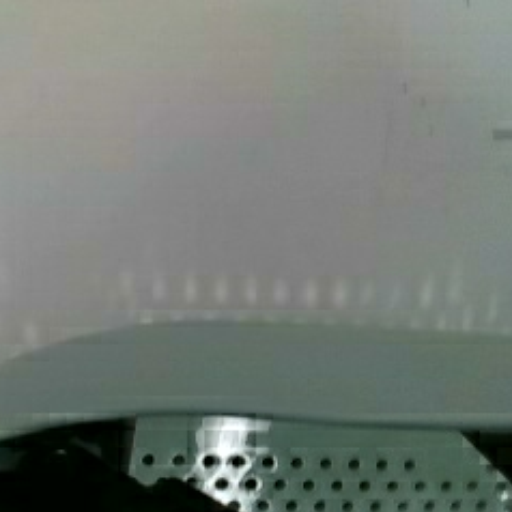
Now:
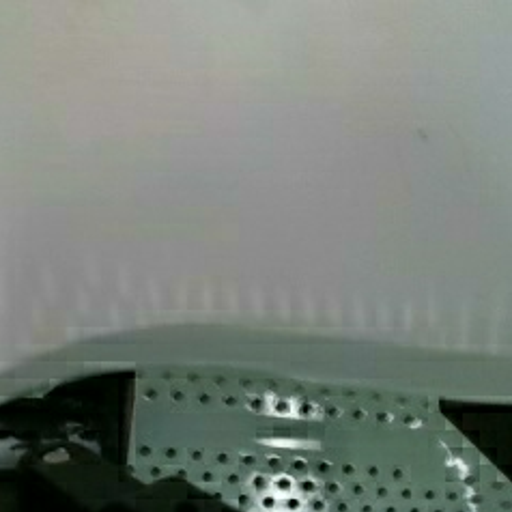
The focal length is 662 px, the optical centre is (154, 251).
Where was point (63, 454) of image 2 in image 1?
on the gripper
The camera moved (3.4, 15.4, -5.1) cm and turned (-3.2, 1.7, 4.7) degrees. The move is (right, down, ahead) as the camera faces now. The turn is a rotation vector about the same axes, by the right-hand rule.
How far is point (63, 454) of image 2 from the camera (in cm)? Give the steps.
Same point in image 1: it moves with the camera, so can't triangulate
Estimated depth ≈ 10.2 cm
